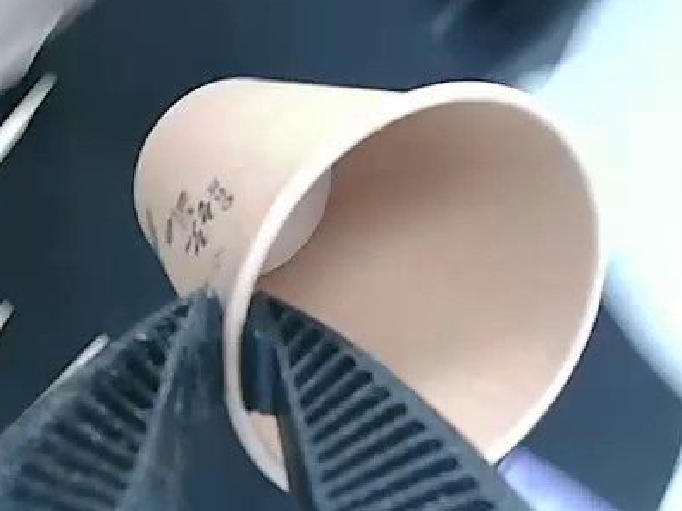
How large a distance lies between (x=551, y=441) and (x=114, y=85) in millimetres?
341

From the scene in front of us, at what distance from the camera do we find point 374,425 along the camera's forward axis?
0.333ft

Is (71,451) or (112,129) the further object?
(112,129)

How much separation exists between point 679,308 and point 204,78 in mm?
568

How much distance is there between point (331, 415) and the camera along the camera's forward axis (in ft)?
0.34

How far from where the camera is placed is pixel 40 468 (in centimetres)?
8.9

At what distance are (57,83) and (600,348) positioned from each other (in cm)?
40.5

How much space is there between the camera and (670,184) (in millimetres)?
739

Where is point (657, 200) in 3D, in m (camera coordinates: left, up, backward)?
(-0.292, 0.052, -0.748)

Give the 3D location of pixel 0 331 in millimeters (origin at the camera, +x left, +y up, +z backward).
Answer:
(130, -29, -295)

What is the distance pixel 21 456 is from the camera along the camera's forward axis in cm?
9.0

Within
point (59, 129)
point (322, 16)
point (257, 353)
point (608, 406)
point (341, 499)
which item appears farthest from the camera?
point (608, 406)

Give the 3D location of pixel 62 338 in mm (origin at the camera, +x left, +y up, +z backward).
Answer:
(112, -33, -311)

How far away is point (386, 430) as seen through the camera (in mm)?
98

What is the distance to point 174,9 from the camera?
0.36 meters

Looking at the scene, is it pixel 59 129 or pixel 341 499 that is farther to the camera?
pixel 59 129

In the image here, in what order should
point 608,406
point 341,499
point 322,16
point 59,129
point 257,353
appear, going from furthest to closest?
point 608,406 → point 322,16 → point 59,129 → point 257,353 → point 341,499

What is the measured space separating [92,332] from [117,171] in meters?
0.07

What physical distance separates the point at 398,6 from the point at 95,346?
0.887ft

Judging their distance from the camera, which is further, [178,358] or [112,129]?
[112,129]

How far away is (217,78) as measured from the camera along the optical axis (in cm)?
37.4

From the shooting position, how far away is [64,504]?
8.7 cm

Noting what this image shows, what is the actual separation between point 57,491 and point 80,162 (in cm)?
25.8
